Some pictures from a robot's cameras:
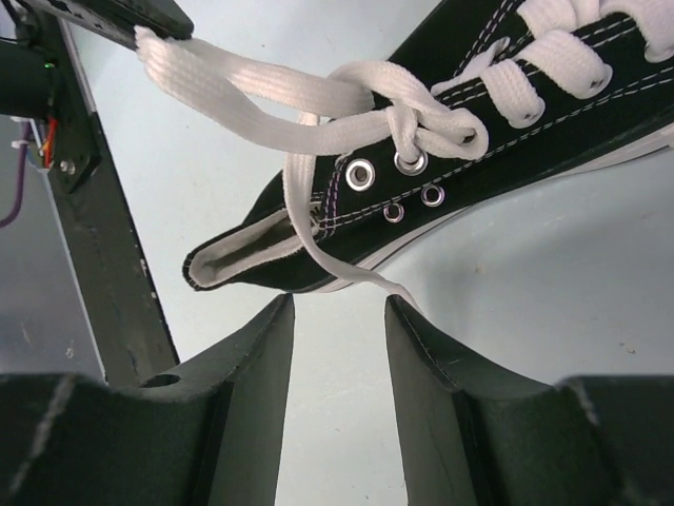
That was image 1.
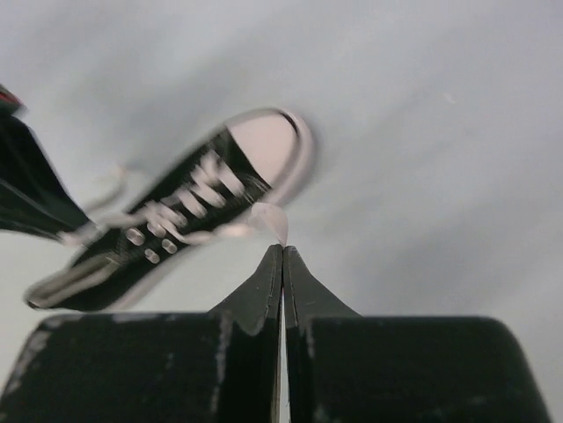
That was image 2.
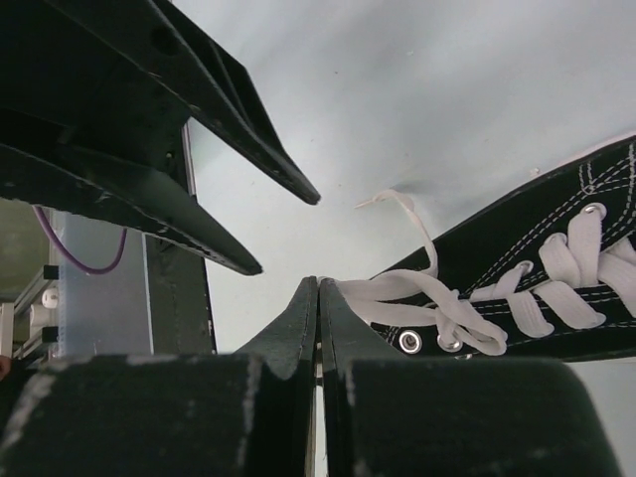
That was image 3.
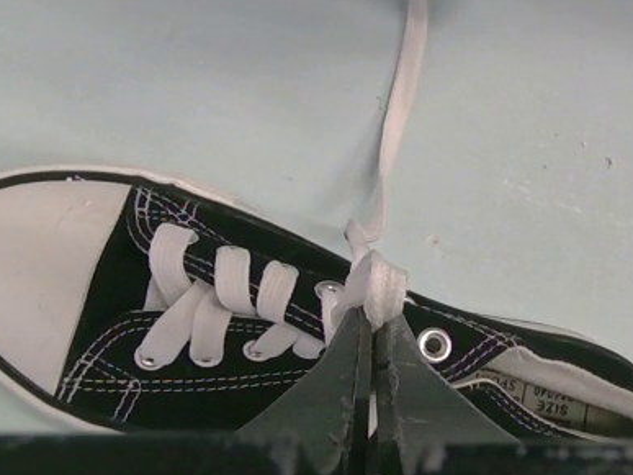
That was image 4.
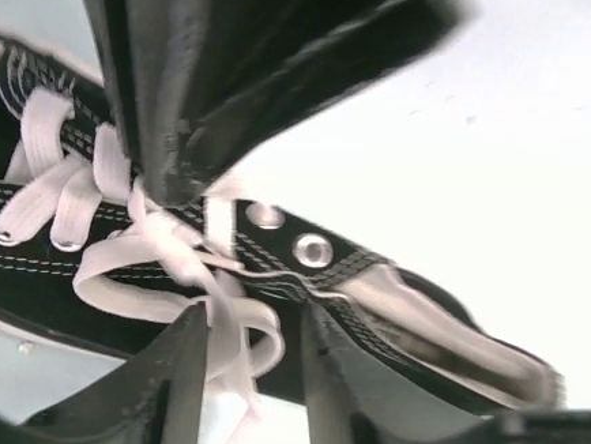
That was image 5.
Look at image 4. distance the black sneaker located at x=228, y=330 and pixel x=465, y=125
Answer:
130 millimeters
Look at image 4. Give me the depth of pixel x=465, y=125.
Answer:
258 millimeters
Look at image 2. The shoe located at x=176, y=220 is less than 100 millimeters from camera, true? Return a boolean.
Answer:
false
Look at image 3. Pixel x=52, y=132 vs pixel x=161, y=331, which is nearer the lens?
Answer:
pixel x=52, y=132
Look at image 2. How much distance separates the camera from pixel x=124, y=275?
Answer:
273 millimeters
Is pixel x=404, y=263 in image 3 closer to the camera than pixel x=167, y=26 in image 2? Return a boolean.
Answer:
true
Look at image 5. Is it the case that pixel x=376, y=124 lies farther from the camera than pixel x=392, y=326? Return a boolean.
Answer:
true
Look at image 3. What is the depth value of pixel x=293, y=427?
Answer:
57 millimeters
